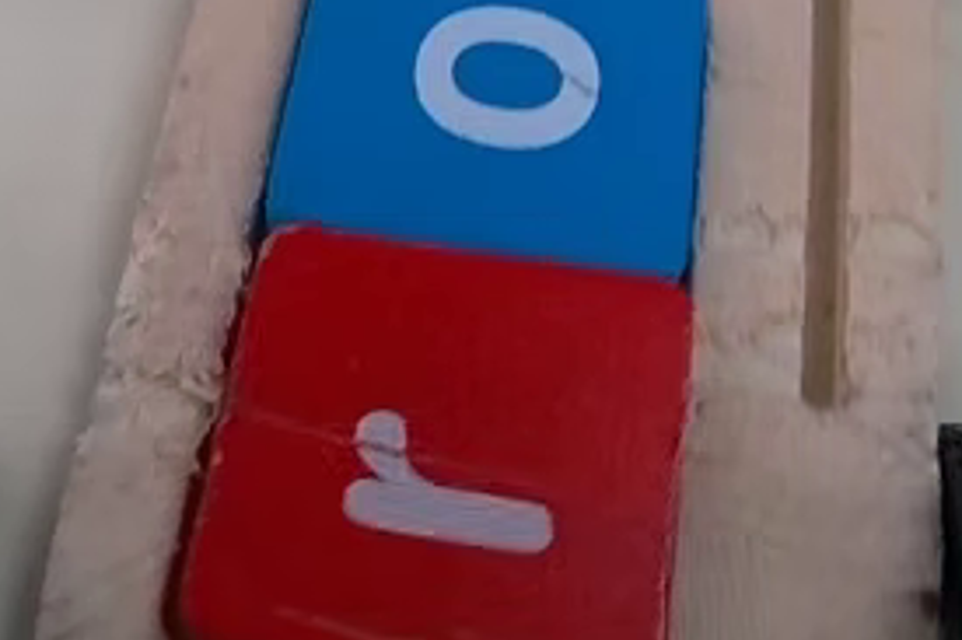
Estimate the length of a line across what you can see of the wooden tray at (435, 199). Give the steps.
Real size ≈ 5.9 cm
Edge pixels: (144, 197), (935, 203)
Apparent size = √((935 − 144)² + (203 − 197)²) = 791 px
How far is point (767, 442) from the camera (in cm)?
9.6
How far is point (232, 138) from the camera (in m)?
0.106
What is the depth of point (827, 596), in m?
0.091
